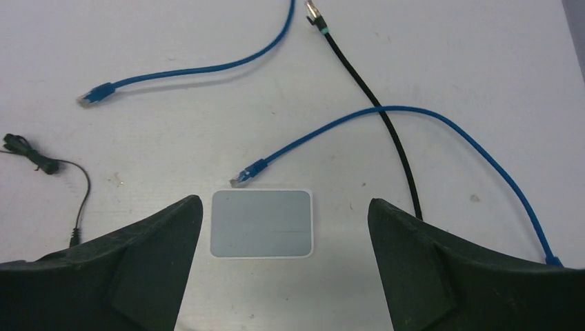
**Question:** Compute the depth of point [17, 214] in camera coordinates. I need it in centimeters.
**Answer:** Approx. 30.3 cm

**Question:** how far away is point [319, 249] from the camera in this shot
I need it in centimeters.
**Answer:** Approx. 32.0 cm

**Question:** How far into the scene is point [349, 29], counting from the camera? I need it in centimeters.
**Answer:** Approx. 38.4 cm

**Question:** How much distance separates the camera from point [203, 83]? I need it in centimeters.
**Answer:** Approx. 35.1 cm

